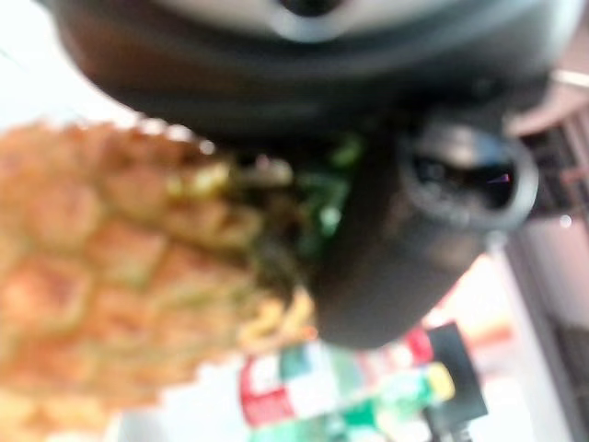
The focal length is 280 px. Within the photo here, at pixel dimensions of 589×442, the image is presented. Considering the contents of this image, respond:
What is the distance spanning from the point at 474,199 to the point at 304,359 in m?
0.255

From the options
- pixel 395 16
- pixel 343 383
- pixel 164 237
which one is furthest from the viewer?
pixel 343 383

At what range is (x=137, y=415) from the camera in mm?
174

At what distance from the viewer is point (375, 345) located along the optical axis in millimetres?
76

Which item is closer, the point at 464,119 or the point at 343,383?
the point at 464,119

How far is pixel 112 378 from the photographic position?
0.211 ft

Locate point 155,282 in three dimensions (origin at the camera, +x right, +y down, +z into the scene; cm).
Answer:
(-3.3, 1.1, 6.0)

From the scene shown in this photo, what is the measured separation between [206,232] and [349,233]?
0.032m

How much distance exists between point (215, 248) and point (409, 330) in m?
0.052

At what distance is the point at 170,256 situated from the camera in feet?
0.200

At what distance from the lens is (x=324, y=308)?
0.072 meters

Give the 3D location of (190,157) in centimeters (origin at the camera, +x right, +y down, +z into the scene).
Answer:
(-2.9, -1.8, 6.9)

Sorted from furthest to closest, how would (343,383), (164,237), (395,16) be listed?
(343,383)
(164,237)
(395,16)

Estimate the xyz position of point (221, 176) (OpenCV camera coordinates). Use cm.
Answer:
(-2.2, -1.4, 7.0)

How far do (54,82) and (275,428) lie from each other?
33.3cm

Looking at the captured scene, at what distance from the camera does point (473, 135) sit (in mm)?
50

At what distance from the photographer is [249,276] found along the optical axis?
0.221 ft

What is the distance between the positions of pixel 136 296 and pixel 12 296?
0.066 ft

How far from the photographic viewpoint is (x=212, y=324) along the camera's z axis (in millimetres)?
68

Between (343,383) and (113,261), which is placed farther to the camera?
(343,383)

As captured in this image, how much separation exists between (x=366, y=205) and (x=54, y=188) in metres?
0.061

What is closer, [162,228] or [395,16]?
[395,16]

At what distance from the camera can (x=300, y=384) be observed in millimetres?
259
